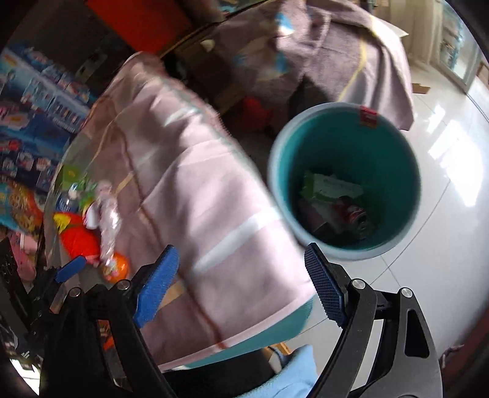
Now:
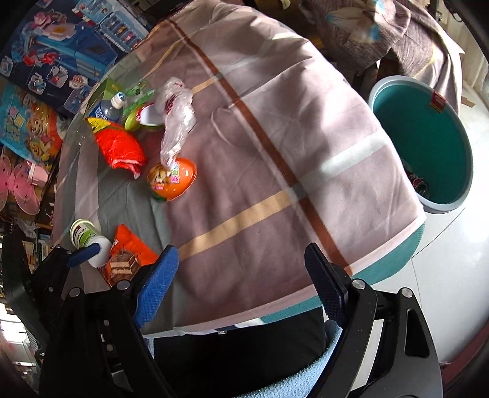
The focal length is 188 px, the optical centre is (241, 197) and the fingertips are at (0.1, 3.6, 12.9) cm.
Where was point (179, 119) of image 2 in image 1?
[108, 224]
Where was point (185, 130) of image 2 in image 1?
[114, 233]
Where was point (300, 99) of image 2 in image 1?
[176, 202]
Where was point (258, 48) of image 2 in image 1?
[157, 136]
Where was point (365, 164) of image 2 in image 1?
[229, 260]
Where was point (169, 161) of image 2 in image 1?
[107, 262]
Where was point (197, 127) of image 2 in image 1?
[124, 226]
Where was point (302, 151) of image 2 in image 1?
[181, 252]
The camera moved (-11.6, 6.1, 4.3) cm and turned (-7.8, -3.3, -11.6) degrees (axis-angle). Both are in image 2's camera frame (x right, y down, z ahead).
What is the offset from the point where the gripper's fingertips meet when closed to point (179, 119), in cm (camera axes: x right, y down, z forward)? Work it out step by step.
Same point in image 1: (108, 224)
Lens distortion: too large to triangulate
Estimated depth ≈ 19.8 cm
Right of the camera ≈ -7.3 cm
Down from the camera ≈ -9.1 cm
From the fingertips = (right, down, depth) − fingertips = (-7.3, -9.1, 19.8) − (0.1, 3.6, 12.9) = (-7.4, -12.7, 6.9) cm
Between the fingers? no
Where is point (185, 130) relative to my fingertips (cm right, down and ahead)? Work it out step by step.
Same point in image 1: (114, 233)
Lens distortion: too large to triangulate
Estimated depth ≈ 20.0 cm
Right of the camera ≈ -6.5 cm
Down from the camera ≈ -7.7 cm
From the fingertips = (right, down, depth) − fingertips = (-6.5, -7.7, 20.0) − (0.1, 3.6, 12.9) = (-6.6, -11.3, 7.1) cm
Between the fingers? no
